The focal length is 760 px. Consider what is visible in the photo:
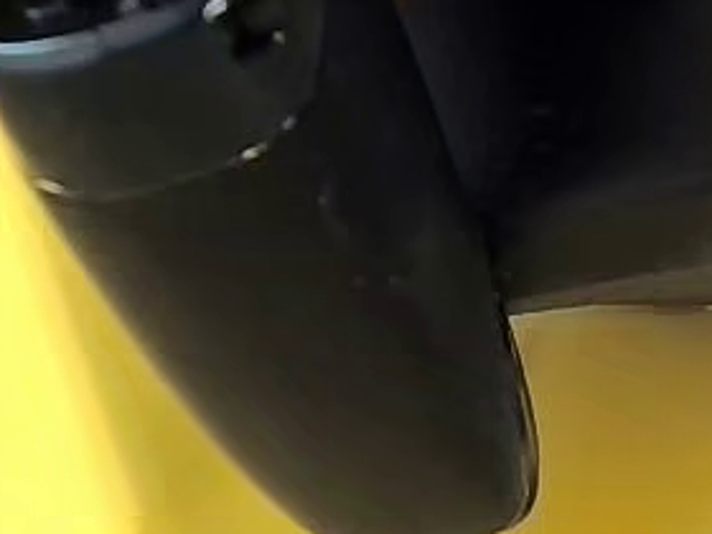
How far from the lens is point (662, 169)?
0.08m

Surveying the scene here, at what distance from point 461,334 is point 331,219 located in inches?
0.79

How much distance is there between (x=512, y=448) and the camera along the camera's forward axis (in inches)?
3.45

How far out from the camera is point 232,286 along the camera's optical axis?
0.215 feet

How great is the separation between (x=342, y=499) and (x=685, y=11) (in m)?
0.07

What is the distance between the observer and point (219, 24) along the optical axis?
52mm

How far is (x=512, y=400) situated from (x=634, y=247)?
21 mm

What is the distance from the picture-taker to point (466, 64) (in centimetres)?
8.6

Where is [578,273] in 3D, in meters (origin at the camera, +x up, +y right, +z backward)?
(-0.001, 0.025, -0.083)

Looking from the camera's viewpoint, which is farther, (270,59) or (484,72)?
(484,72)

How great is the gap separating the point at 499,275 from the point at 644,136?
2.2 cm

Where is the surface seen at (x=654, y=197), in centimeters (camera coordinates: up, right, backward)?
(0.7, 3.1, -7.7)

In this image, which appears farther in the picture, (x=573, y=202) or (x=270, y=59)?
(x=573, y=202)

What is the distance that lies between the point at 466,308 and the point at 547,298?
17 mm

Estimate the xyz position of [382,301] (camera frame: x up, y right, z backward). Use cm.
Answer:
(-0.3, 0.2, -6.8)

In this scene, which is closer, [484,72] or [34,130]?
[34,130]

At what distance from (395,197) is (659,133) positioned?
1.32 inches

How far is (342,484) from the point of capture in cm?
8.5

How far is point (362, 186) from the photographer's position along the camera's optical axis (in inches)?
2.41

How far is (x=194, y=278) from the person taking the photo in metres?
0.07

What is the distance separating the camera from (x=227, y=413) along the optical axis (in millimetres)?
78
